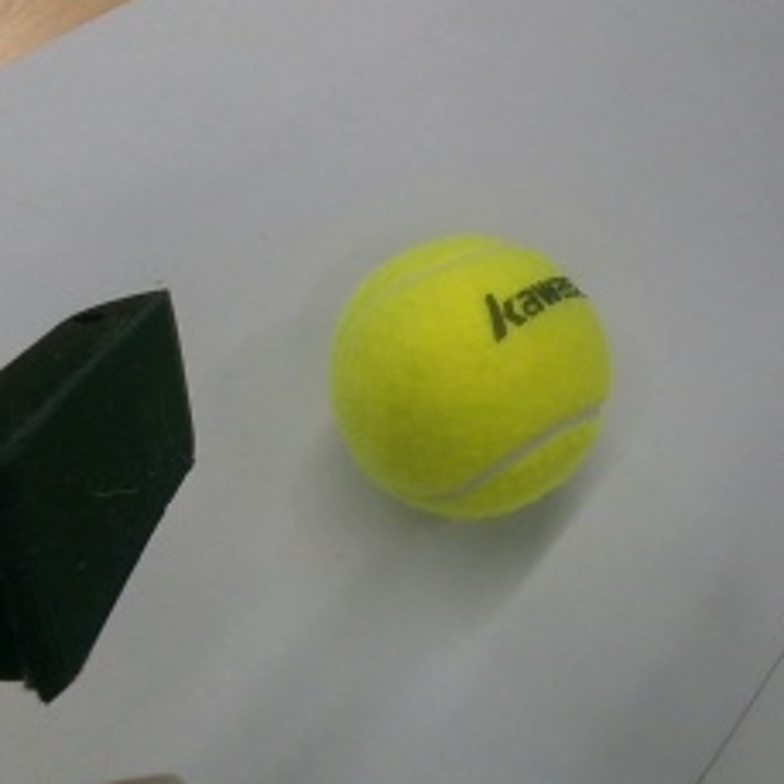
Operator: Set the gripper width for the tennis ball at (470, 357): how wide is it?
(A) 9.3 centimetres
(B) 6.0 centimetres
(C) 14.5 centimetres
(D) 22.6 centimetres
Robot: B
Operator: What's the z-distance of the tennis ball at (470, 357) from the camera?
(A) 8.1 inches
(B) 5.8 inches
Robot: B
